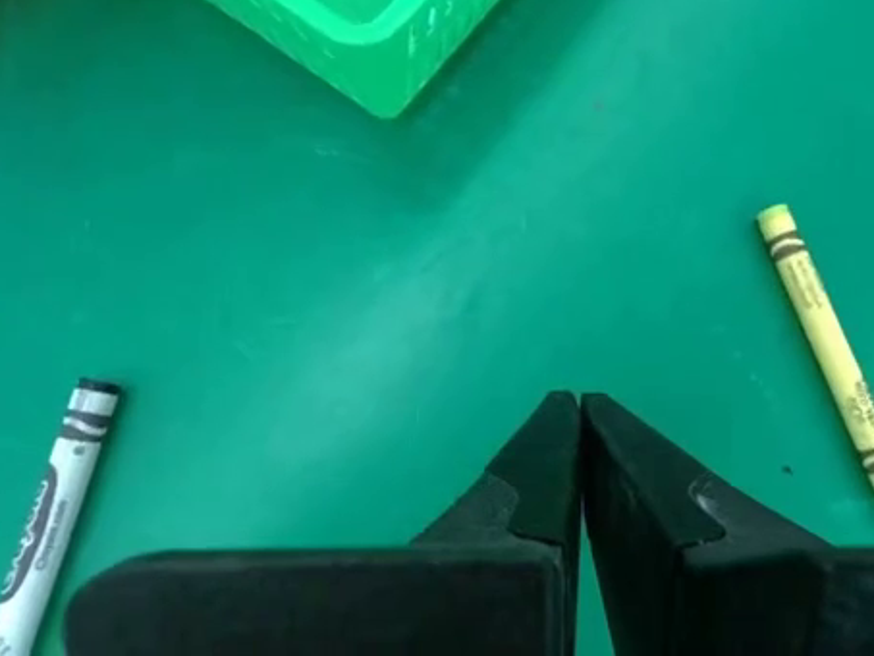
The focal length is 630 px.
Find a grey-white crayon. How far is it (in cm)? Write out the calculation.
Location: (53, 521)
Edges: (30, 514), (74, 529)
Size in the image = √((74 − 30)² + (529 − 514)²) = 46 px
True size ≈ 1.0 cm
Distance = focal length × true size ÷ size in the image = 630 × 1.0 ÷ 46 = 13.7 cm
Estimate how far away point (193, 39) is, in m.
0.176
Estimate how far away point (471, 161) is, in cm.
17.8
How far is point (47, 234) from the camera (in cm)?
16.1
